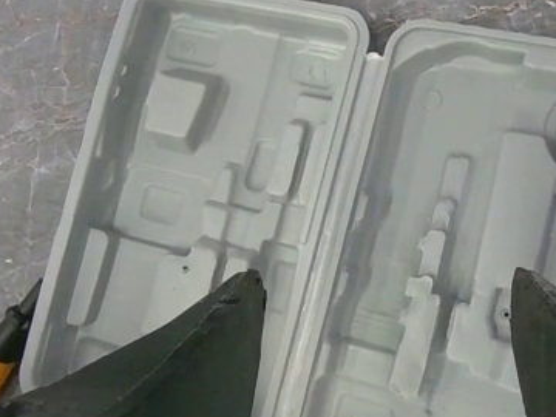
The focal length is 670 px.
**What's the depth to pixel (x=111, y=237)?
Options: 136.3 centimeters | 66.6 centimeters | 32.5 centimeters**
32.5 centimeters

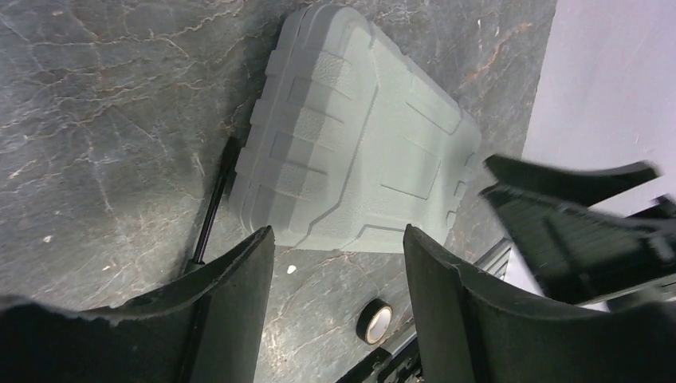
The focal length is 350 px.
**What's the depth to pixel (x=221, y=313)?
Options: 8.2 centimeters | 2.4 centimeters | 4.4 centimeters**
8.2 centimeters

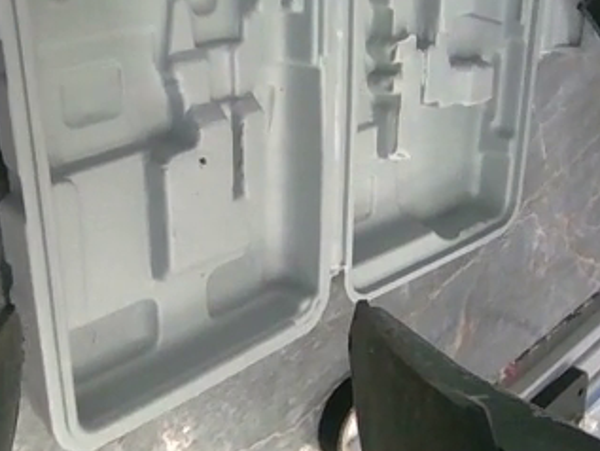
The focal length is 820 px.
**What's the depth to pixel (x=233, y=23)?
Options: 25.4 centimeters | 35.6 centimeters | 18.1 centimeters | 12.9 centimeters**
25.4 centimeters

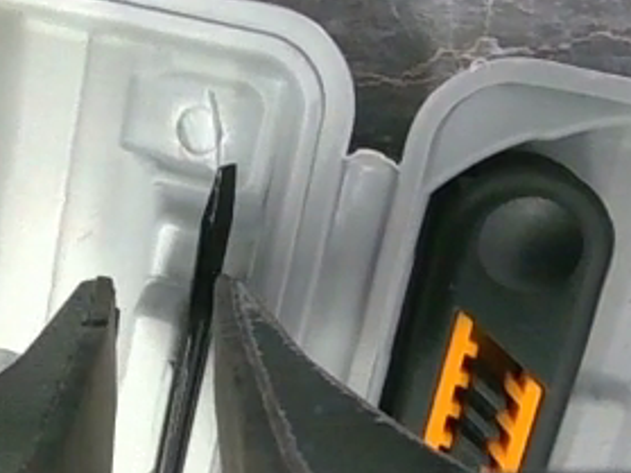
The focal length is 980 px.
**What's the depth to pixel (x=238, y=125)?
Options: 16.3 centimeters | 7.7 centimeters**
16.3 centimeters

